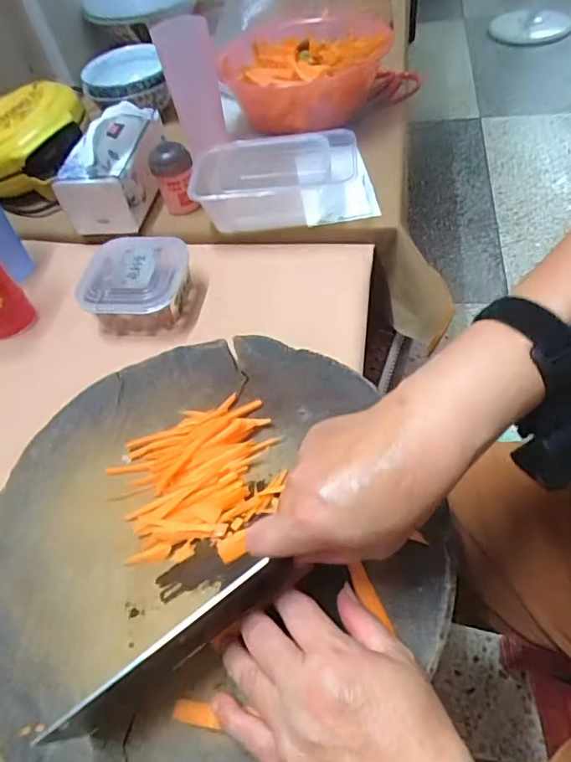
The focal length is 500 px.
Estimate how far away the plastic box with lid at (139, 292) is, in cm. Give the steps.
Opposite edges: (77, 285), (189, 285)
Real size ≈ 12.7 cm
Size in pixels = 189 − 77 = 112 px
Depth = focal length × real size / size in pixels = 500 × 12.7 / 112 = 56.7 cm
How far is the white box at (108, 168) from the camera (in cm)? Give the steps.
Opposite edges: (121, 102), (121, 236)
Real size ≈ 17.2 cm
Size in pixels = 236 − 102 = 134 px
Depth = focal length × real size / size in pixels = 500 × 17.2 / 134 = 64.2 cm
